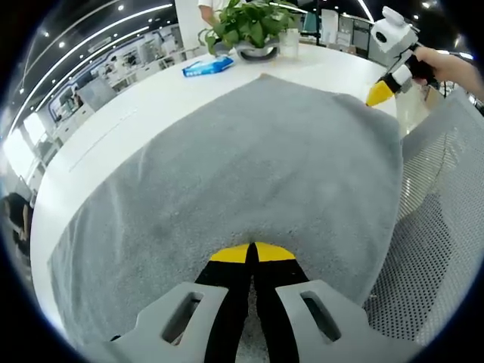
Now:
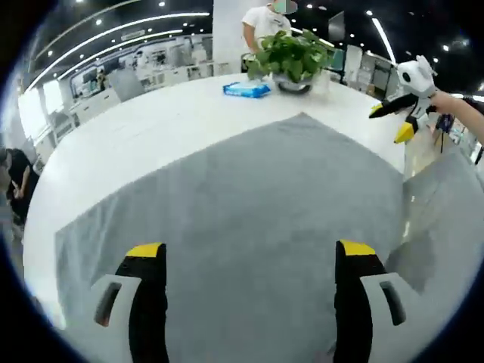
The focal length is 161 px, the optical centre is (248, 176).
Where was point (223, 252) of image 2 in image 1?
[157, 256]
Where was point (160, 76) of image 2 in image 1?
[133, 76]
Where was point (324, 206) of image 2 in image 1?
[287, 181]
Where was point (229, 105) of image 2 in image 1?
[190, 86]
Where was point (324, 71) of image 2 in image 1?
[291, 30]
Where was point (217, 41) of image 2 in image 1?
[185, 29]
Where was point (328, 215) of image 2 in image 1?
[293, 194]
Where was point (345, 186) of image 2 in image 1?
[319, 148]
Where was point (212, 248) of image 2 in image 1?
[147, 252]
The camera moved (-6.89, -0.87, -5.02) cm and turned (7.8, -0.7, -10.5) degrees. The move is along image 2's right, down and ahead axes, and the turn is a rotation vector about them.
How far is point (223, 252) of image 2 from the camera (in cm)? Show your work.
In image 1: (157, 256)
Lens distortion: too large to triangulate
Estimated depth ≈ 15.9 cm
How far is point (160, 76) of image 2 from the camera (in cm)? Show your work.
In image 1: (133, 76)
Lens distortion: too large to triangulate
Estimated depth ≈ 199.9 cm
